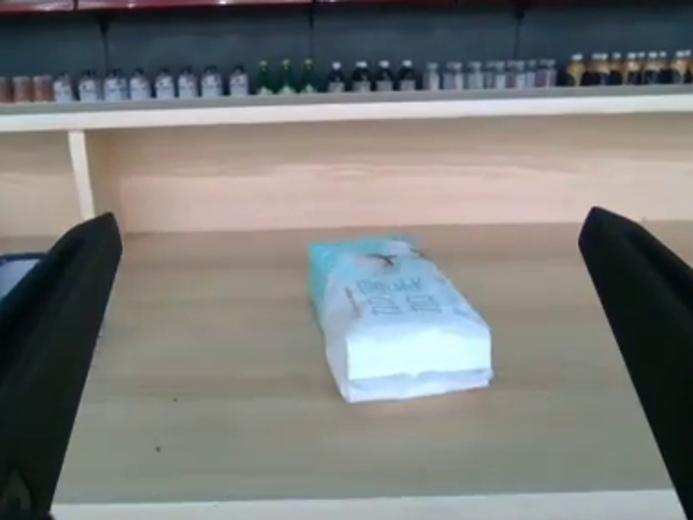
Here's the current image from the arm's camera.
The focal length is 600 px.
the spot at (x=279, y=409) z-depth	45.8 cm.
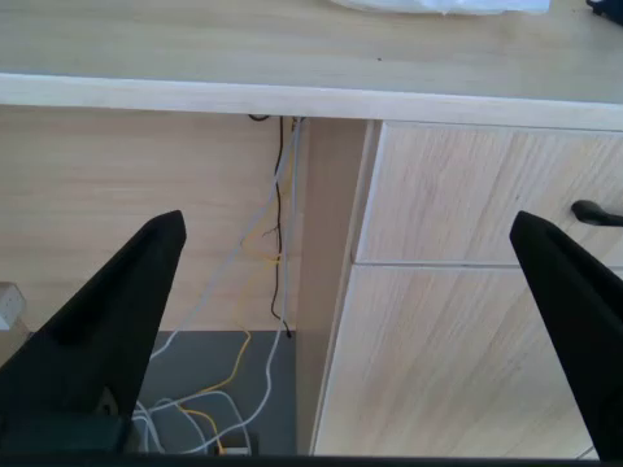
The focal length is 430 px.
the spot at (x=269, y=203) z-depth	90.2 cm.
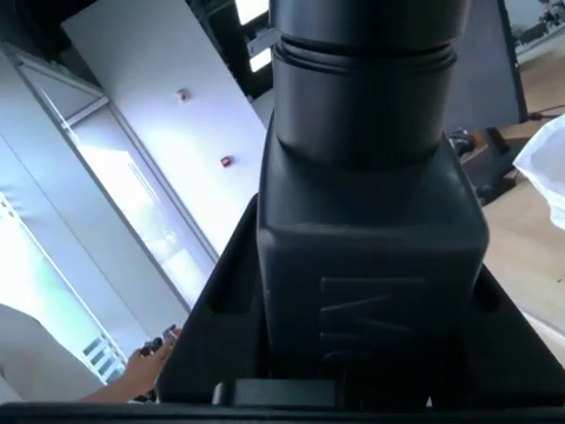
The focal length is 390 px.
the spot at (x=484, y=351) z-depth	7.1 cm.
